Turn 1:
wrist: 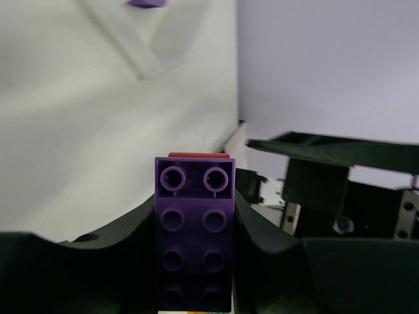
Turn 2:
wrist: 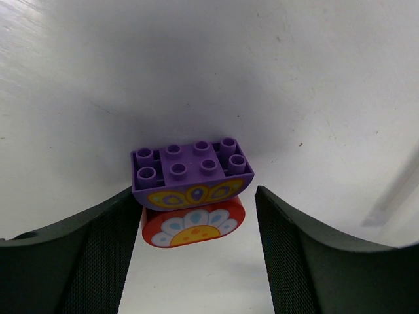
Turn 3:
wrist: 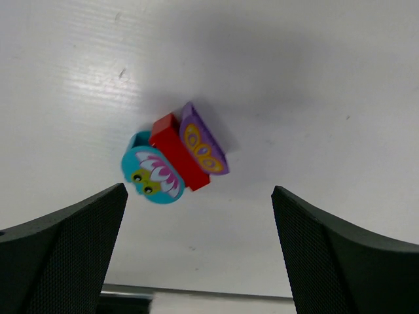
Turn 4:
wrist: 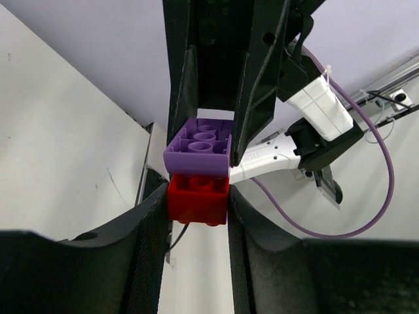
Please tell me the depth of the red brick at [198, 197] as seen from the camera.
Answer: 13.0 cm
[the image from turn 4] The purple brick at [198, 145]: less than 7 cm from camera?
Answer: no
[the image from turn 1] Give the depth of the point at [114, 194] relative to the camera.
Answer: 36.5 cm
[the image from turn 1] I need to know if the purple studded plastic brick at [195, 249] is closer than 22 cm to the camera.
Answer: yes
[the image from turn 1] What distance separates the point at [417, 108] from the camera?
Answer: 63.1 cm
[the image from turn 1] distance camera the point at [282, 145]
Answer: 16.4 cm
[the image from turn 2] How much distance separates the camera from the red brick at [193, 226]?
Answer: 14.6 cm
